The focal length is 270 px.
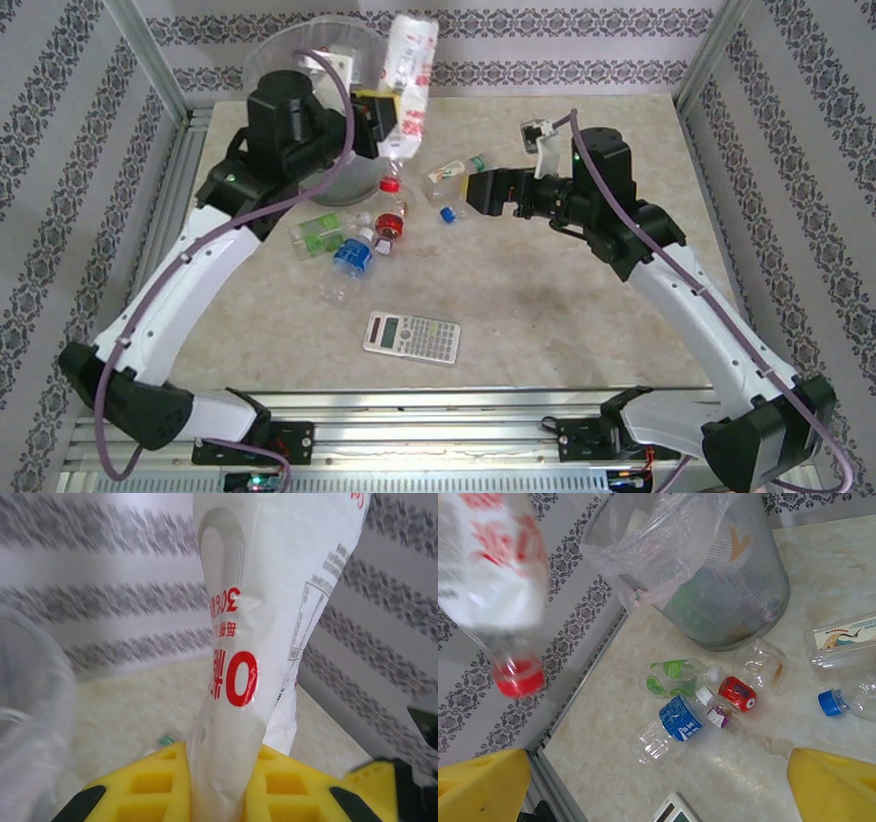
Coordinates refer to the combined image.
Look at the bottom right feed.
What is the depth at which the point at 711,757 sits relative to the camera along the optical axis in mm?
413

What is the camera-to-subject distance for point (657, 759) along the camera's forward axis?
470 mm

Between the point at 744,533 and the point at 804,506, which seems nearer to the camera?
the point at 744,533

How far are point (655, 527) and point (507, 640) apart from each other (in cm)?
19.7

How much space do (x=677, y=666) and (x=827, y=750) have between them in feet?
0.810

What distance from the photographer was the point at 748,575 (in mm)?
379

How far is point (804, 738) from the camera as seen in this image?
1.142ft

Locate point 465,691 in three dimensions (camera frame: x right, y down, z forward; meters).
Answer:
(-0.465, 0.077, 0.646)

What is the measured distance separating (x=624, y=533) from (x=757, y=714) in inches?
14.63

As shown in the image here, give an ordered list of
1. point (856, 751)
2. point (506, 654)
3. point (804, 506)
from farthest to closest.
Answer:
point (804, 506)
point (856, 751)
point (506, 654)

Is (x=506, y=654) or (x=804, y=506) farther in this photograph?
(x=804, y=506)

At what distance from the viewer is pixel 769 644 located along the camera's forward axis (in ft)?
1.288

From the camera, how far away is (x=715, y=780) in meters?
0.391

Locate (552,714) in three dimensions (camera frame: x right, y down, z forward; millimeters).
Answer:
(-312, 160, 800)

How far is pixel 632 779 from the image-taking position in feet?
1.579

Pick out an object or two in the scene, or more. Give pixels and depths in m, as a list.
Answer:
- green-labelled bottle (677, 676): 0.463 m
- bag-lined bin (732, 583): 0.374 m

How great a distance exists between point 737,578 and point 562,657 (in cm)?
57.2

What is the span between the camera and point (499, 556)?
128 mm
